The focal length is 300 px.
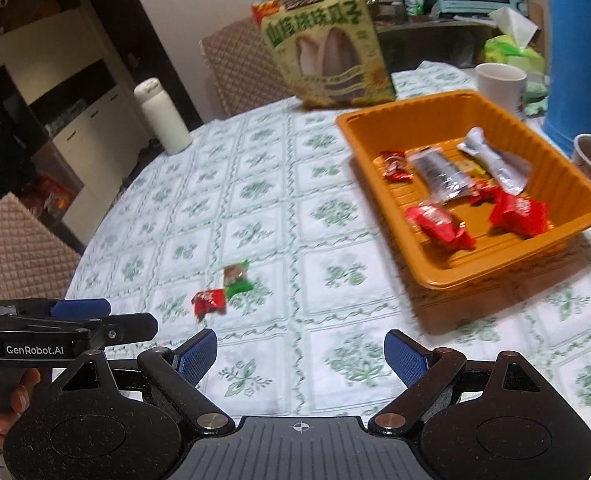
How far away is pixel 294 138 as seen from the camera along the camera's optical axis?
1.625ft

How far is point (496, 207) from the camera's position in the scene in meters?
0.25

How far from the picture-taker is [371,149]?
377 mm

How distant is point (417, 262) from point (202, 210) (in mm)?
333

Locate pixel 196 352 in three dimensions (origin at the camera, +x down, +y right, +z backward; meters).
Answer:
(0.040, -0.036, -0.100)

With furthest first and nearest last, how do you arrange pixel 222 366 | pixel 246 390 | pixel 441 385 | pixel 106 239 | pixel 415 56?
pixel 415 56
pixel 106 239
pixel 222 366
pixel 246 390
pixel 441 385

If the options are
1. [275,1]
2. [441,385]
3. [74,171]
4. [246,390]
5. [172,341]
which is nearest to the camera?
[441,385]

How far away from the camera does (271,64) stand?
107.0cm

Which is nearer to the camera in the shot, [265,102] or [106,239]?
[106,239]

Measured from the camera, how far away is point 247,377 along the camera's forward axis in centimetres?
24.1

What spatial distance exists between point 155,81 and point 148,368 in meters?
0.65

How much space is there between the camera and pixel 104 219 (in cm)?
56.3

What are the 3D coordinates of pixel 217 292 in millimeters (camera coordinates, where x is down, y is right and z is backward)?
(54, -82, -305)

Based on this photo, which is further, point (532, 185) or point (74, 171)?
point (74, 171)

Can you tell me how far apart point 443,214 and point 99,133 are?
9.201 ft

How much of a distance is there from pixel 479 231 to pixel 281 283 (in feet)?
0.68

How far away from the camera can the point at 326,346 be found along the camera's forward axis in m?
0.24

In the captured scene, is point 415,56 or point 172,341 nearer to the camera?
point 172,341

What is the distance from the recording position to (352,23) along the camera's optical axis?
381 mm

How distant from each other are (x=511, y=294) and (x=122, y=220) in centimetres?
61.4

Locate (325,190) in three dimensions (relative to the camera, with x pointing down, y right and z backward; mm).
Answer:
(-63, 37, -376)

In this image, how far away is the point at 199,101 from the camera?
137.8cm

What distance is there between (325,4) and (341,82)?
0.15 metres
